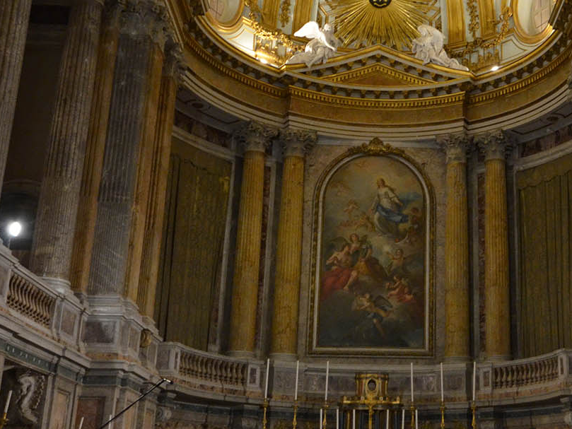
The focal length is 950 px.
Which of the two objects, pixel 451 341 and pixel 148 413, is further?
pixel 451 341

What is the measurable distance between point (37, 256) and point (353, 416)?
29.0 ft

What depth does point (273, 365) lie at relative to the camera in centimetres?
2296

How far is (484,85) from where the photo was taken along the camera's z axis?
24.3m

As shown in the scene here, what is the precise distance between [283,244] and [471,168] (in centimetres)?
532

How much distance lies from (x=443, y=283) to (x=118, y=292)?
31.4ft

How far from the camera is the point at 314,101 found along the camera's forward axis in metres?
25.1

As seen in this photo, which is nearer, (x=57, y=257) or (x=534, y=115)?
(x=57, y=257)

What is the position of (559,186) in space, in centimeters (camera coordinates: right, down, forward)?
(683, -67, 2312)

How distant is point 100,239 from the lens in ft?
57.9

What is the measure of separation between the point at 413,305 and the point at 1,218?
9.90 m

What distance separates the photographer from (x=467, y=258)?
23.9m

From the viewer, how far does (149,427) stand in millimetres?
18396

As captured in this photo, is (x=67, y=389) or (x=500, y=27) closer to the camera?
(x=67, y=389)

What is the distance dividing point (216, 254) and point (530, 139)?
859 centimetres

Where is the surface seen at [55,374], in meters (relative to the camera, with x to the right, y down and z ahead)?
(-3.41, 2.39, 15.22)

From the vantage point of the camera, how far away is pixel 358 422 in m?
22.3

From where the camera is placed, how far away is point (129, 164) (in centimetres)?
1816

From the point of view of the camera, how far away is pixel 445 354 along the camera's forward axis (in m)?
23.1

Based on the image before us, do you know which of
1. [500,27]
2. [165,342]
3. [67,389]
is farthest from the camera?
[500,27]

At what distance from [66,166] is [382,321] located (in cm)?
1022

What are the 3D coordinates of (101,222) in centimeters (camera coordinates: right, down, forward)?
(-324, 13, 1774)

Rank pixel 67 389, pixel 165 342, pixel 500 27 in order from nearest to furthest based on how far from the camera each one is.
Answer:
pixel 67 389, pixel 165 342, pixel 500 27
